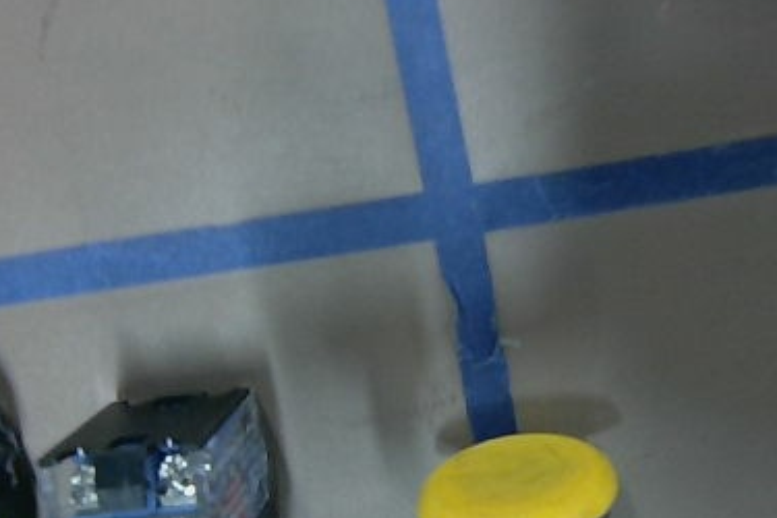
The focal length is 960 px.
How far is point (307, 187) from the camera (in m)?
0.192
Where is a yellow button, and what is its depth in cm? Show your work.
Position in the image: (514, 498)
Edges: (421, 496), (616, 496)
Size in the image = 616 - 421 = 195 px
Physical size ~ 3.7 cm
Distance = focal length * physical size / size in the image = 960 * 3.7 / 195 = 18.2 cm
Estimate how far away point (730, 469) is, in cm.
20.5
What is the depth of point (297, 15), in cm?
18.6
